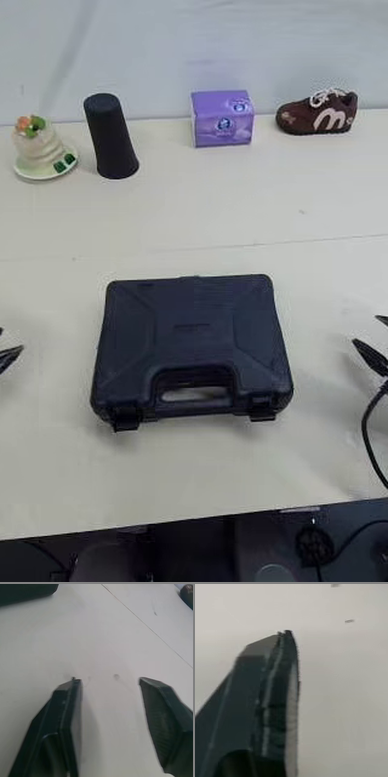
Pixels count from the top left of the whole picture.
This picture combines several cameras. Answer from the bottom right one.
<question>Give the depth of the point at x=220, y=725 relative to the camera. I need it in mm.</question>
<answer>62 mm</answer>
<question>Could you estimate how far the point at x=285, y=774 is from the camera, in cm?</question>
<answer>6.0 cm</answer>
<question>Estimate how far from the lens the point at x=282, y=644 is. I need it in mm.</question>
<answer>80 mm</answer>
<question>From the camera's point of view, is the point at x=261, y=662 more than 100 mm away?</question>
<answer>no</answer>
